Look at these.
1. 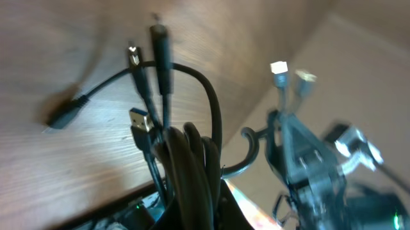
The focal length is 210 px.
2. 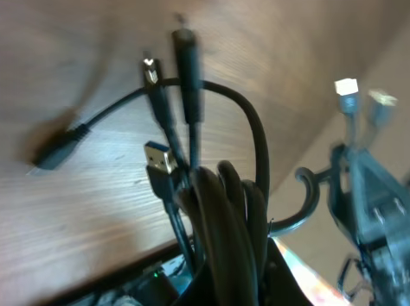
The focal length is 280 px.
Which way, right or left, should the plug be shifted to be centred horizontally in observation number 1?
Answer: right
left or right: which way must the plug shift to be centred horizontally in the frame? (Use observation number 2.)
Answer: right
